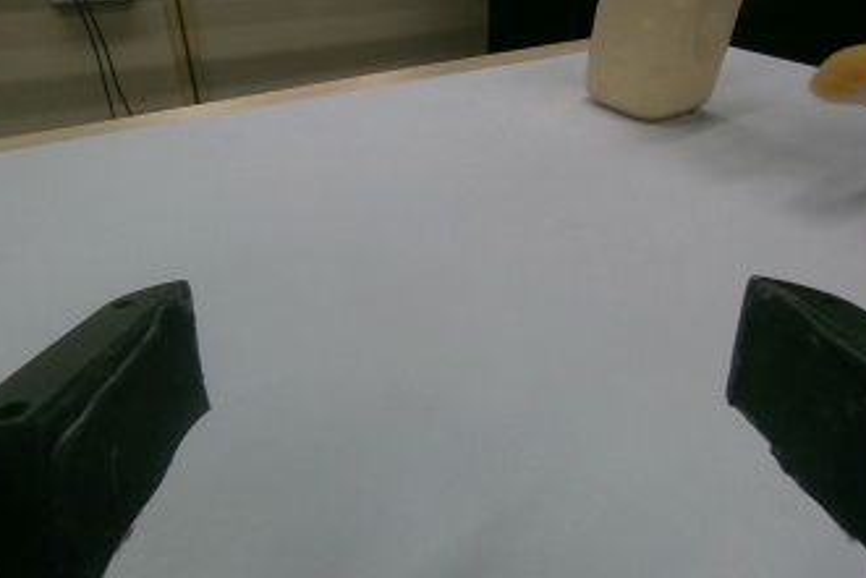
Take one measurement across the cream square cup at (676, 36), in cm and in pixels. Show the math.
Physical span ≈ 9.7 cm
Opposite edges: (594, 20), (725, 46)
Apparent span = √((725 - 594)² + (46 - 20)²) = 134 px
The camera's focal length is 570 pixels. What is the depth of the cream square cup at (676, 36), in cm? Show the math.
Depth = focal length · physical span / apparent span = 570 · 9.7 / 134 = 41.3 cm
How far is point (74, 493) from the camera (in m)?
0.062
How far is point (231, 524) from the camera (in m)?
0.166
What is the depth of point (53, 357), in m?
0.069
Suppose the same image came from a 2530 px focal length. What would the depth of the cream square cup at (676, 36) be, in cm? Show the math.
Depth = focal length · physical span / apparent span = 2530 · 9.7 / 134 = 183.1 cm
